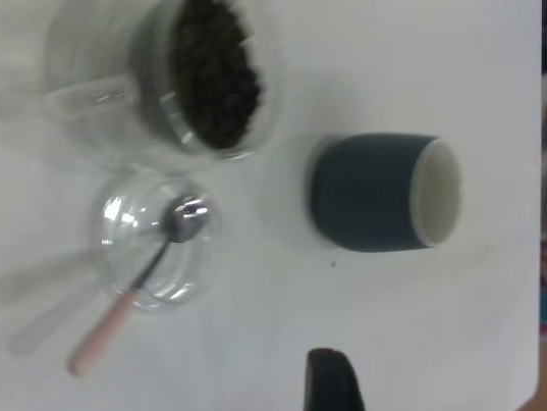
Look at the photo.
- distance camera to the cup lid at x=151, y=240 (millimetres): 385
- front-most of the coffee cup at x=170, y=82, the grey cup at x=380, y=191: coffee cup
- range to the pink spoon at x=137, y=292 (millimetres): 381
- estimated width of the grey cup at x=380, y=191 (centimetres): 11.6
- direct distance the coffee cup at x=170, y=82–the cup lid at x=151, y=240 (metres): 0.120
